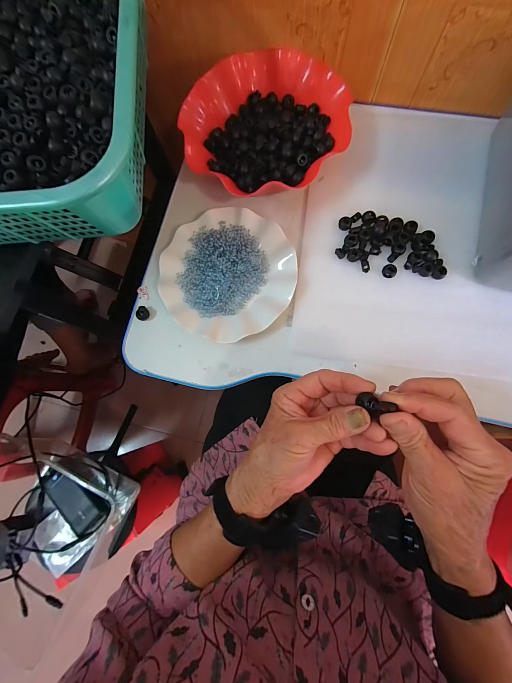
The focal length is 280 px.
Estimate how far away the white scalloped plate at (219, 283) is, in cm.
37.4
